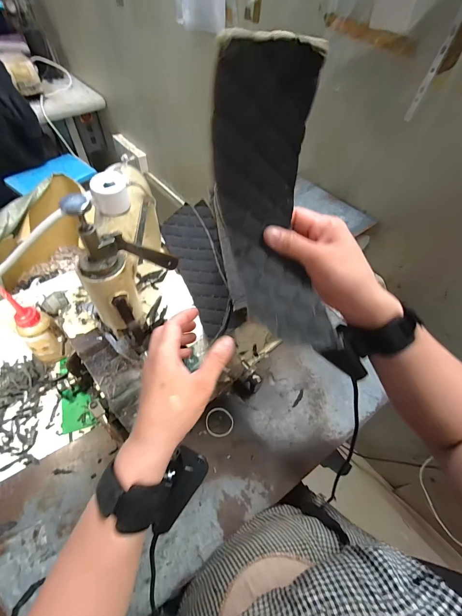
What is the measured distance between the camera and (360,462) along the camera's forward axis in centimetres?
112.7

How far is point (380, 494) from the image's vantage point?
3.528 feet

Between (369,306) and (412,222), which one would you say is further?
(412,222)

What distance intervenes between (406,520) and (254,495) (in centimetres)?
96.2

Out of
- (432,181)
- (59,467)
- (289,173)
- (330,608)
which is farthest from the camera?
(432,181)

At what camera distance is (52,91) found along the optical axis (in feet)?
4.34

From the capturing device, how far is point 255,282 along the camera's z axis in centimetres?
27.6

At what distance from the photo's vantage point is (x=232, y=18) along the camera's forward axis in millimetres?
633

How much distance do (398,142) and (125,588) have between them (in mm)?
717

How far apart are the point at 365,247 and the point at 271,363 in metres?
0.36

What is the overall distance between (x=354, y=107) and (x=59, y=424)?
0.79 metres

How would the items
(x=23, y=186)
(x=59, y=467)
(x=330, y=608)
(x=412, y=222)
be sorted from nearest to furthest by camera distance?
(x=330, y=608) → (x=59, y=467) → (x=412, y=222) → (x=23, y=186)

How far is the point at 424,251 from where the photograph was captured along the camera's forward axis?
0.59 m

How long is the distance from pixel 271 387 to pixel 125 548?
1.174 feet

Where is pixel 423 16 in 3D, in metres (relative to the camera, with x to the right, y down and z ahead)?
(0.283, -0.429, 0.418)

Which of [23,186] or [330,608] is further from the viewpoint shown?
[23,186]

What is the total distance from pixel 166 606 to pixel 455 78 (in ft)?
2.78

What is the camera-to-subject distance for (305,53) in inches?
7.00

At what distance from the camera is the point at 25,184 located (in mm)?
1272

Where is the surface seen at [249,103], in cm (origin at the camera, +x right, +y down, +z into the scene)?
(1.3, -14.2, 19.8)

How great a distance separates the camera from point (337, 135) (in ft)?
1.95

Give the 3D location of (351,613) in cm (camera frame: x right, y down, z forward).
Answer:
(7.5, 19.0, 17.7)

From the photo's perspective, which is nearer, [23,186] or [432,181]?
[432,181]
